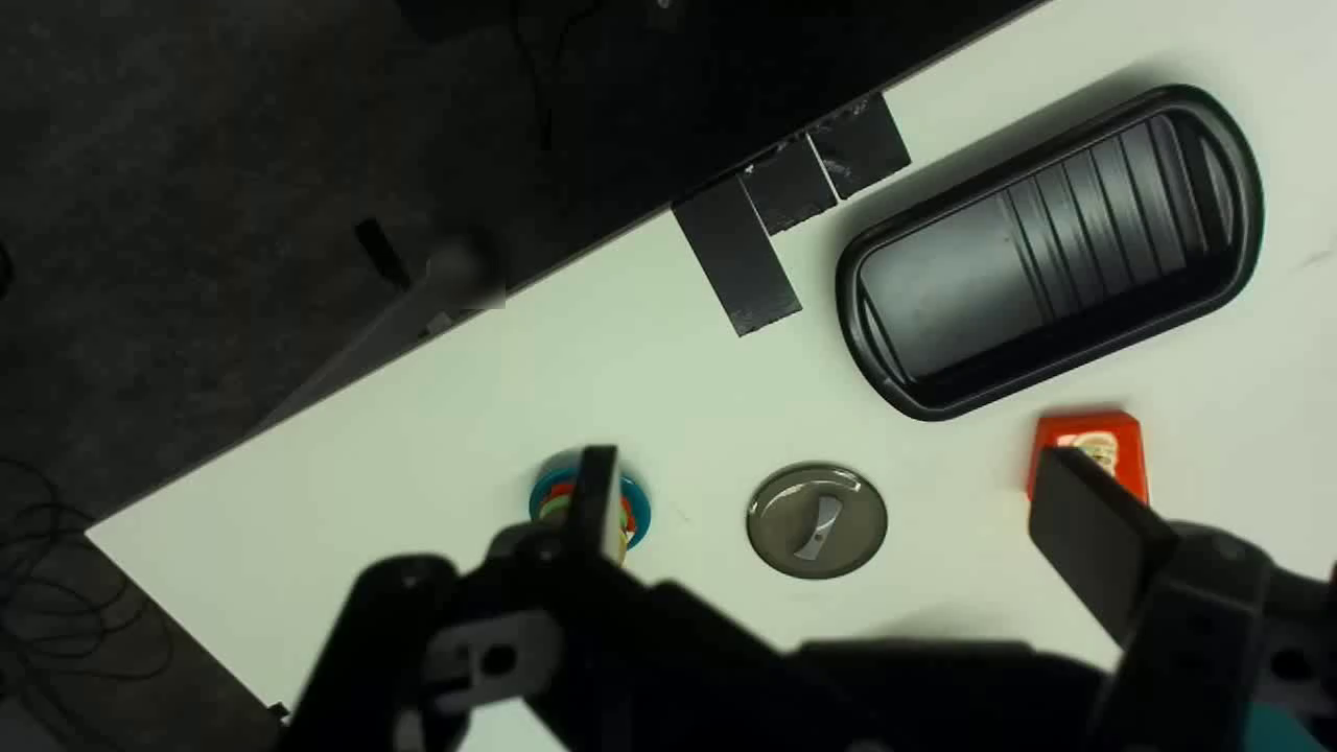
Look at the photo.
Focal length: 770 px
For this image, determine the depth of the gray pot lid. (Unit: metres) 0.617 m from the camera.
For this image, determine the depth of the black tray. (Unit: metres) I'd estimate 0.495 m.
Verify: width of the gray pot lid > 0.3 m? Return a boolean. false
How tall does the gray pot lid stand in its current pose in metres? Its top is 0.016 m up.
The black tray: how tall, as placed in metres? I'd say 0.030 m.
